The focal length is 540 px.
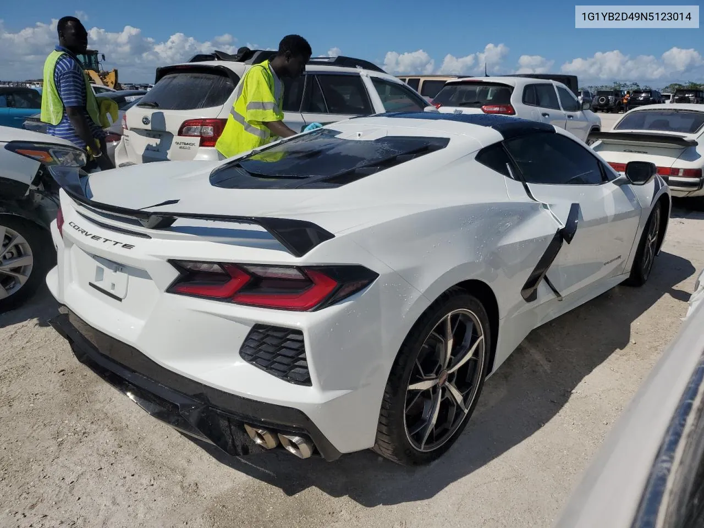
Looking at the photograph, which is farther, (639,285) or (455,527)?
(639,285)

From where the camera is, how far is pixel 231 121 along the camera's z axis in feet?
13.9

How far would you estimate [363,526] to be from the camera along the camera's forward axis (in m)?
2.04

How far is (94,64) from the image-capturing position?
20.9 metres

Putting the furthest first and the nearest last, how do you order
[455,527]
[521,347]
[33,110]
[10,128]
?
[33,110], [10,128], [521,347], [455,527]

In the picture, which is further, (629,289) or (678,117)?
(678,117)

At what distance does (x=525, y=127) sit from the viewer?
313 centimetres

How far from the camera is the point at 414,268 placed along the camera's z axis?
1983 millimetres

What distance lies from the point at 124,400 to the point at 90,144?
8.33 feet

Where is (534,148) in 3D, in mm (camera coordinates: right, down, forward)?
(1064, -674, 3121)

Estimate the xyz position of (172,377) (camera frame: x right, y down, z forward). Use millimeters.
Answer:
(-634, 400, 1899)

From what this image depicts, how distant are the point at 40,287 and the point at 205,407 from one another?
3.01 m

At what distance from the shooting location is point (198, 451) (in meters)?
2.43

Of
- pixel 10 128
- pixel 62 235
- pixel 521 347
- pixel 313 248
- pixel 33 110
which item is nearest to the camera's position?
pixel 313 248

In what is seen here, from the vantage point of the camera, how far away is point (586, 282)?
10.8 ft

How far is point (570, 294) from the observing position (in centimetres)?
315

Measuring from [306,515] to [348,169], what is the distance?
1.50m

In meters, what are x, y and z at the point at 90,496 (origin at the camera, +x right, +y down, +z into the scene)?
(-1.05, 0.94, 2.16)

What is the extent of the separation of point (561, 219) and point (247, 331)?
1.87m

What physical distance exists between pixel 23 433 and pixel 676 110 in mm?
8861

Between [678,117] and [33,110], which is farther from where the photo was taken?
[33,110]

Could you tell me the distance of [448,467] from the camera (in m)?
2.37

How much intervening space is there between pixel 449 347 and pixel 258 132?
2584mm
